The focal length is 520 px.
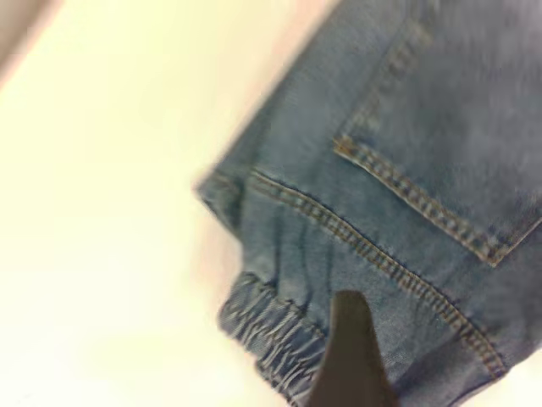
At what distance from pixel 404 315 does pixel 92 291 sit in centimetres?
19.9

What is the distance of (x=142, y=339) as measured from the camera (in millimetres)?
336

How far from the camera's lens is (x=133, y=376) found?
34.0 centimetres

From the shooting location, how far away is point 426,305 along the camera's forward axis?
28.2 cm

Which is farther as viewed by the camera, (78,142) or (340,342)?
(78,142)

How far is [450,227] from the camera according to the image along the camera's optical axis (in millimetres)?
278

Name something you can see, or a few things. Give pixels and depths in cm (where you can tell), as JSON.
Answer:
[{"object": "pants", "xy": [407, 169]}, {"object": "waistband", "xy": [272, 330], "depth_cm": 30.9}]

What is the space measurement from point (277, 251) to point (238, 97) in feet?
0.312

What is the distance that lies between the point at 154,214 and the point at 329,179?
0.375 feet

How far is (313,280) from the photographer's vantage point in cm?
30.0

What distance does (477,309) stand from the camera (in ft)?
0.908

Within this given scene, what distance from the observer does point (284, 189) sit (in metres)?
0.300

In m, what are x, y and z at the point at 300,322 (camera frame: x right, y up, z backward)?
(0.014, -0.066, -0.305)

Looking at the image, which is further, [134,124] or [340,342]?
[134,124]

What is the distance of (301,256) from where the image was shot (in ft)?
0.988

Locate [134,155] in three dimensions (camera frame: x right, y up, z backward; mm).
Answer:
(-89, 34, -325)
